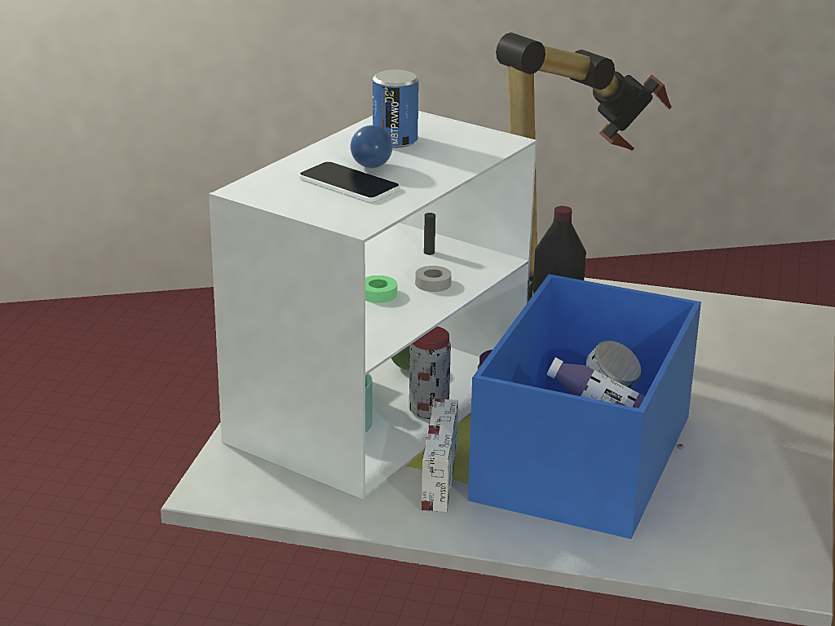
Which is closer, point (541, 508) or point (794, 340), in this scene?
point (541, 508)

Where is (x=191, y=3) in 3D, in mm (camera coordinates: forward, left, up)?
(4472, 652, 891)

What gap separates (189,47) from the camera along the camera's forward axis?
4.530m

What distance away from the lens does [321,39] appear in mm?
4599

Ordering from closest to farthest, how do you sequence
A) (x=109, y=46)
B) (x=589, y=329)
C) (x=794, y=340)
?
(x=589, y=329) → (x=794, y=340) → (x=109, y=46)

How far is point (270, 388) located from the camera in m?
2.426

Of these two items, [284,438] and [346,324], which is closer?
[346,324]

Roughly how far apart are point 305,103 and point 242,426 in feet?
7.642

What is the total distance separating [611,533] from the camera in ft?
7.637

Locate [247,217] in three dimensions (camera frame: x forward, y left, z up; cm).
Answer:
(231.2, 25.3, 14.3)

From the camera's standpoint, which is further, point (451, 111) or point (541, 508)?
point (451, 111)

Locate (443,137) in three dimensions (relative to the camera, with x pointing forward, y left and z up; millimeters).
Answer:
(2564, -42, 290)

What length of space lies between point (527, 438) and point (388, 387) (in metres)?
0.445

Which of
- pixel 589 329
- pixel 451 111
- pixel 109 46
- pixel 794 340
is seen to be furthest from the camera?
pixel 451 111

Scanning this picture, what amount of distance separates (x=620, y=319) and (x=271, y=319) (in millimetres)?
604

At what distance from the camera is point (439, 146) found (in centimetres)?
252.7

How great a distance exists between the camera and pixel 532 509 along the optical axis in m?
2.364

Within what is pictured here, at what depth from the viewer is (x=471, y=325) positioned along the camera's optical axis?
2.782 metres

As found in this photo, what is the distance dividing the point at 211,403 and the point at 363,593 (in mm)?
945

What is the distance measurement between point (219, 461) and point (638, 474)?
677 millimetres

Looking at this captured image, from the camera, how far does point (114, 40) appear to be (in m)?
4.476

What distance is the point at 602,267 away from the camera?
5.062 metres

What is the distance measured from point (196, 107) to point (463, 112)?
82.1cm
